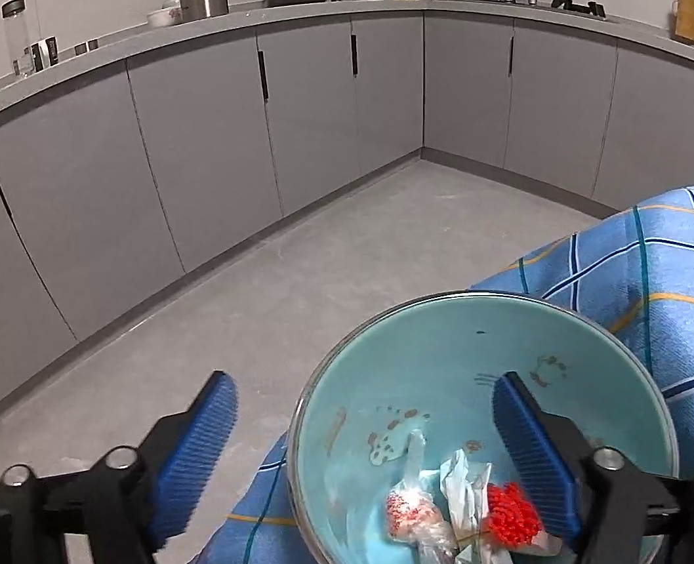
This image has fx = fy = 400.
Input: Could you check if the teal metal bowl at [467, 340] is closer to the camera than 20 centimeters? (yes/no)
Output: No.
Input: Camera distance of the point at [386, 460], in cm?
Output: Maybe 34.3 centimeters.
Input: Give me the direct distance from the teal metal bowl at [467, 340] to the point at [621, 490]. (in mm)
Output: It comes to 236 millimeters.
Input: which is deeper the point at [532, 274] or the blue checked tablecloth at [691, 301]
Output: Looks like the point at [532, 274].
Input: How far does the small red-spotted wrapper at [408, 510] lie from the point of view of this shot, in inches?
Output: Depth: 12.4 inches.
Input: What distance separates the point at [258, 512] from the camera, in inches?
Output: The point at [258, 512] sits about 14.2 inches away.
